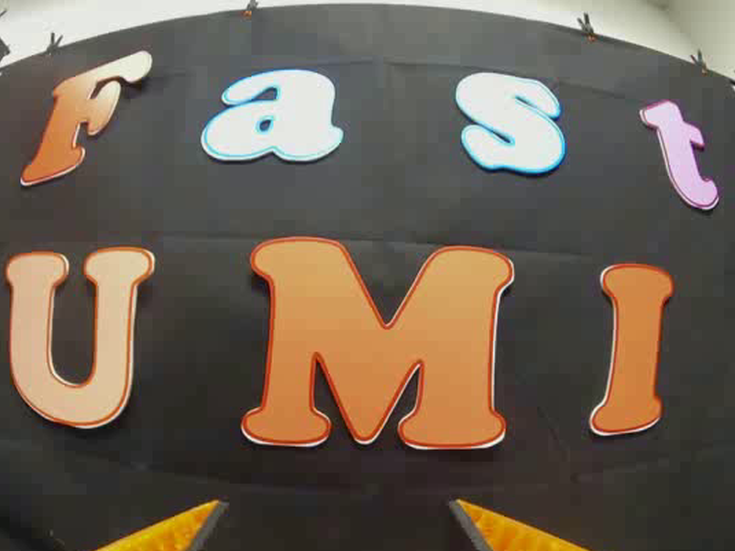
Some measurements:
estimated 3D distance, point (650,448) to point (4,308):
119.3 cm
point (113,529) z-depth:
51.7 cm
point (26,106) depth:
73.9 cm
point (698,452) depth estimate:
60.9 cm
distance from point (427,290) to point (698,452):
67.0 cm
